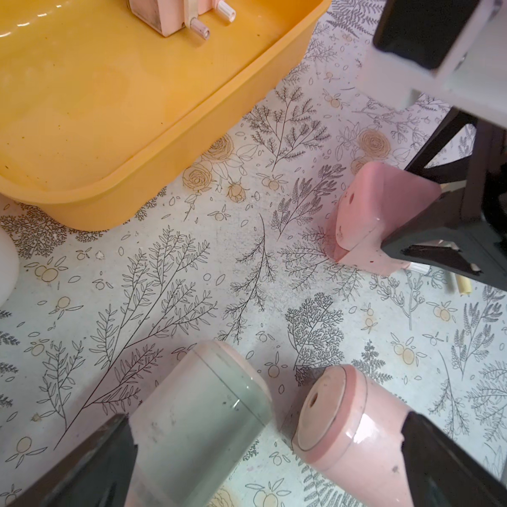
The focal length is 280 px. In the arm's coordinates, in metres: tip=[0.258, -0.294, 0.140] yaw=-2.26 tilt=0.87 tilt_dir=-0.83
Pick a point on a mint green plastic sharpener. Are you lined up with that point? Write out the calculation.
Mint green plastic sharpener: pixel (200, 408)
Where the gripper would land if lowered straight down: (259, 410)
Gap right in the image ≈ -0.027 m
Gap up in the image ≈ 0.001 m
Image right, in the arm's axes = (cos(yaw), sin(yaw)) = (cos(-2.26), sin(-2.26)) = (-0.636, -0.772)
Image up, in the arm's axes = (-sin(yaw), cos(yaw)) = (0.772, -0.636)
Move = gap right × image right + gap up × image up = -0.027 × (-0.636, -0.772) + 0.001 × (0.772, -0.636) = (0.018, 0.020) m
Goal = tip + move = (0.258, -0.294) + (0.018, 0.020) = (0.276, -0.274) m
Distance to move = √(0.018² + 0.020²) = 0.027 m
Lined up (within 0.02 m)? 0.027 ≥ 0.02, so no
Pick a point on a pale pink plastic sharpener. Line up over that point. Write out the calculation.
Pale pink plastic sharpener: pixel (342, 421)
Where the gripper would land if lowered straight down: (259, 410)
Gap right in the image ≈ 0.040 m
Gap up in the image ≈ -0.005 m
Image right, in the arm's axes = (cos(yaw), sin(yaw)) = (cos(-2.26), sin(-2.26)) = (-0.636, -0.772)
Image up, in the arm's axes = (-sin(yaw), cos(yaw)) = (0.772, -0.636)
Move = gap right × image right + gap up × image up = 0.040 × (-0.636, -0.772) + (-0.005) × (0.772, -0.636) = (-0.029, -0.028) m
Goal = tip + move = (0.258, -0.294) + (-0.029, -0.028) = (0.229, -0.322) m
Distance to move = √((-0.029)² + (-0.028)²) = 0.040 m
Lined up already (within 0.02 m)? 0.040 ≥ 0.02, so no
